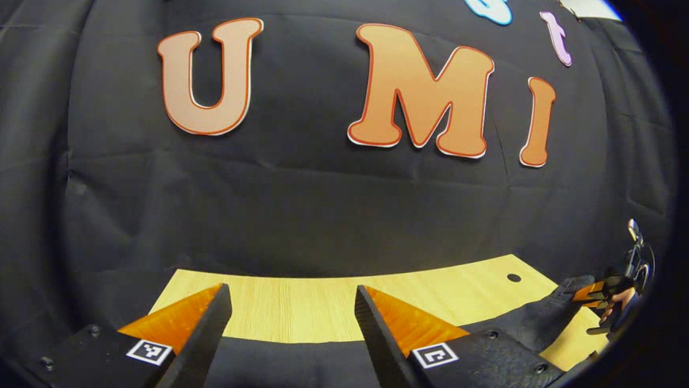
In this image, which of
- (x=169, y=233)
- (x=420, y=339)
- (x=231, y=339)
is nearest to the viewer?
(x=420, y=339)

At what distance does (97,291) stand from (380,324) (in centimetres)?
88.3

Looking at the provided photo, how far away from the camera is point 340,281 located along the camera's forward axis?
65.9cm

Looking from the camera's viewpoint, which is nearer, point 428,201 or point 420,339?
point 420,339

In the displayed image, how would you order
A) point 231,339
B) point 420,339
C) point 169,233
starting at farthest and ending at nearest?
1. point 169,233
2. point 231,339
3. point 420,339

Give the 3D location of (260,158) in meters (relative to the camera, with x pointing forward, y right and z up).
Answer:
(0.501, -0.172, 0.084)

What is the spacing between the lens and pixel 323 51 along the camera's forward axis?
0.426 m

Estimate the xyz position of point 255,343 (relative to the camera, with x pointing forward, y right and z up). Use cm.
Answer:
(38.9, -15.2, -33.3)

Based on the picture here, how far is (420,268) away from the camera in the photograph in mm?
687

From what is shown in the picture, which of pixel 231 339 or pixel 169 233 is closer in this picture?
pixel 231 339

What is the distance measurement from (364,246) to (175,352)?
581 millimetres

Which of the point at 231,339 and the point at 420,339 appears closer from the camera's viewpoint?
the point at 420,339

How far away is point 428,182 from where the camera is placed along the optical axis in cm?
57.7

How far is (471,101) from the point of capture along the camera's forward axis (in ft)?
1.610

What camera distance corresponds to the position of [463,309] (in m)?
0.555

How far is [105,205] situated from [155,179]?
0.189 m

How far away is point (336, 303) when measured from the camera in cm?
56.4

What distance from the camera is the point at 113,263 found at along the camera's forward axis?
49.0 cm

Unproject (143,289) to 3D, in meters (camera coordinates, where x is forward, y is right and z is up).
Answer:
(0.542, -0.588, -0.348)

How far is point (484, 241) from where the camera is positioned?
2.122ft

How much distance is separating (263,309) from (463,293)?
1.765 feet

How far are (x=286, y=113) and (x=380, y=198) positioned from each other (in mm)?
294

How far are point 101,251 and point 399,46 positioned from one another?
97.1 centimetres
